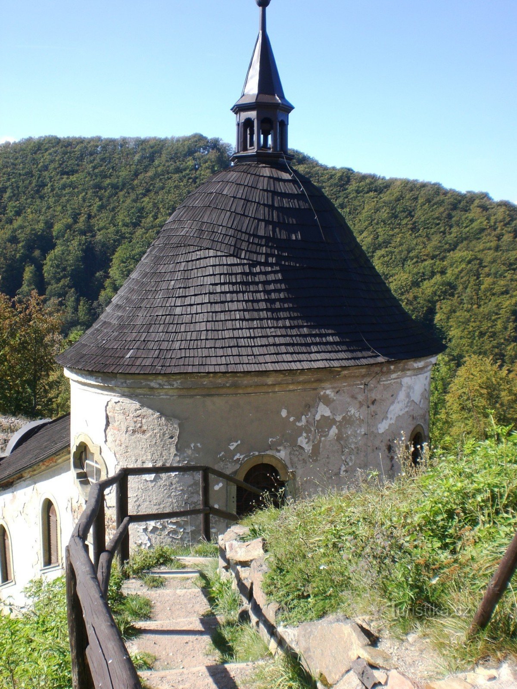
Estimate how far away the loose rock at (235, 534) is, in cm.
518.0
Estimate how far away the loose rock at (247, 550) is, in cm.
451.2
